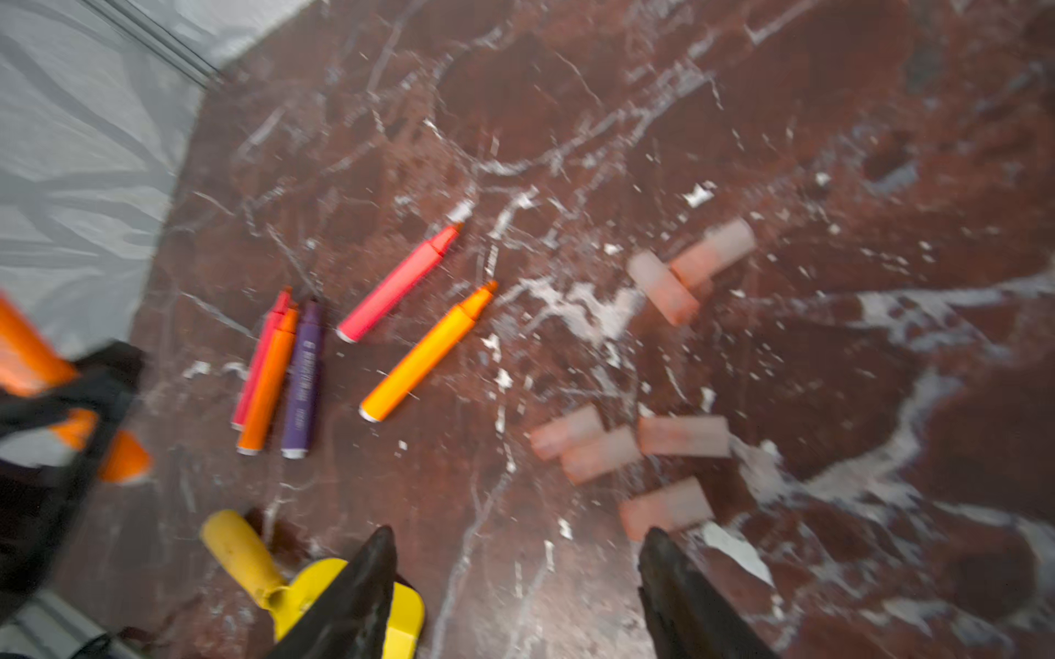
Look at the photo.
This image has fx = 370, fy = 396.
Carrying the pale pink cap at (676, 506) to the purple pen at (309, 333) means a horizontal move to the left in the frame.
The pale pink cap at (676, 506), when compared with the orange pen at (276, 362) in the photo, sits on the right.
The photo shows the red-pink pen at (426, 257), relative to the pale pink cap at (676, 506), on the left.
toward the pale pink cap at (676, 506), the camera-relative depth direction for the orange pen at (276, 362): closer
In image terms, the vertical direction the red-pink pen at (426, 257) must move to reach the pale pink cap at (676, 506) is down.
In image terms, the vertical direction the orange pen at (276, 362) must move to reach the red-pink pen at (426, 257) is up.
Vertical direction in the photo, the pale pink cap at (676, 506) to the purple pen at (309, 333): up.
